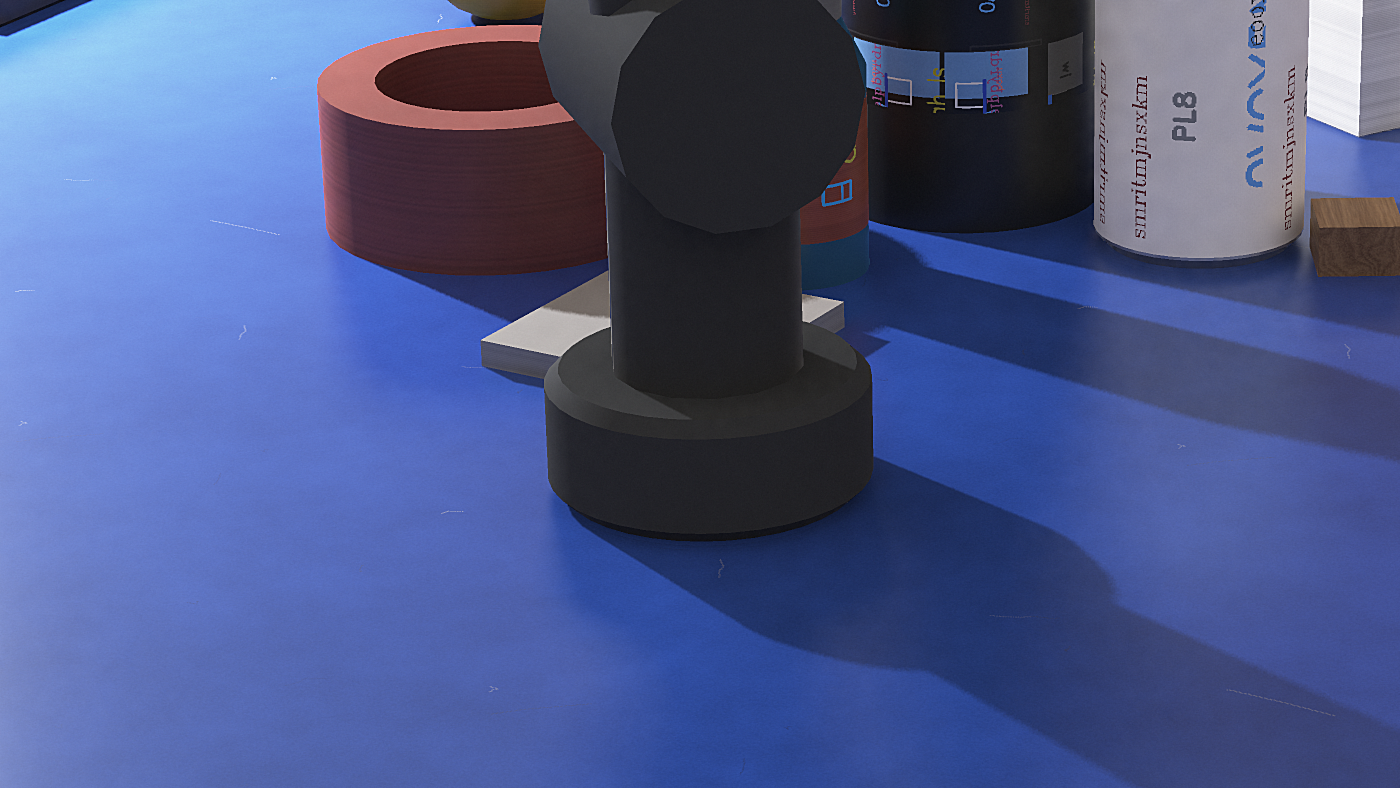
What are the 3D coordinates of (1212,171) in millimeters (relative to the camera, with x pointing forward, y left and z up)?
(1278, -157, 68)

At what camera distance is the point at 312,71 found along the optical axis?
1.515 meters

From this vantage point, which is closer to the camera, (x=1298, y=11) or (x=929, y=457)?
(x=929, y=457)

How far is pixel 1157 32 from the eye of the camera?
1.266 metres

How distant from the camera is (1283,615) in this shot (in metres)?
1.056

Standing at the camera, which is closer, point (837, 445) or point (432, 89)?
point (837, 445)

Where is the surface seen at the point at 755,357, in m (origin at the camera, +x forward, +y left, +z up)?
(1.109, -0.015, 0.010)

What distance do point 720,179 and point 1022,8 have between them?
0.258 m

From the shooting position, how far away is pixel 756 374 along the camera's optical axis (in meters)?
1.111

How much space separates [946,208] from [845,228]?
56 mm

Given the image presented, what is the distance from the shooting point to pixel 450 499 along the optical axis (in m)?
1.141

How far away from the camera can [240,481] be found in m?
1.158

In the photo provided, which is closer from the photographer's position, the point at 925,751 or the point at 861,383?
the point at 925,751

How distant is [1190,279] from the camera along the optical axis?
128.6cm

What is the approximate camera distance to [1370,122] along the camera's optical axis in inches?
55.45

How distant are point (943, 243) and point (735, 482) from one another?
0.800ft

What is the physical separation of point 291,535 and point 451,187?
0.206m
